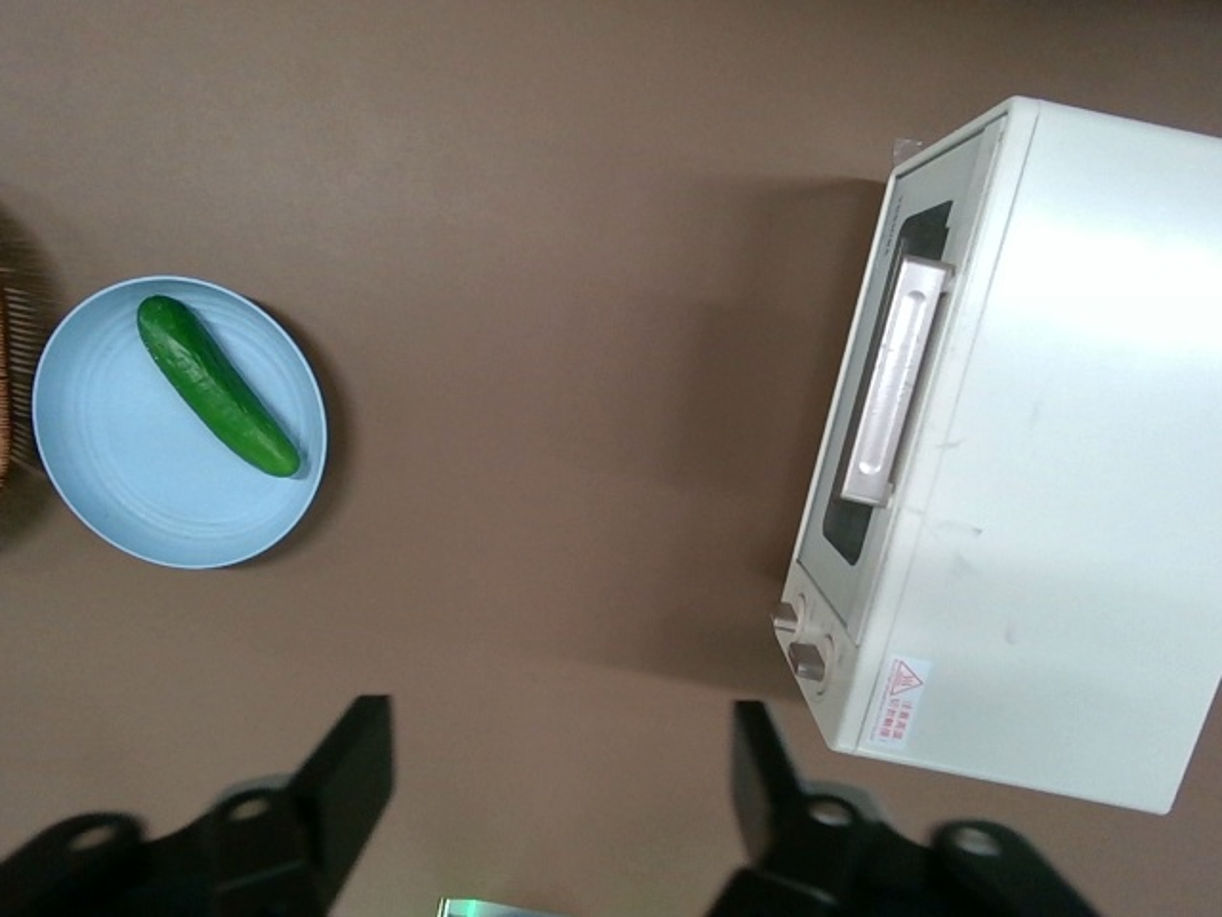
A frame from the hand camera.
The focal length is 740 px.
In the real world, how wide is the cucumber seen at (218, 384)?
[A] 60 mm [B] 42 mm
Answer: [B] 42 mm
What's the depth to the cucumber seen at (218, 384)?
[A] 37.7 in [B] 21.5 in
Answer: [B] 21.5 in
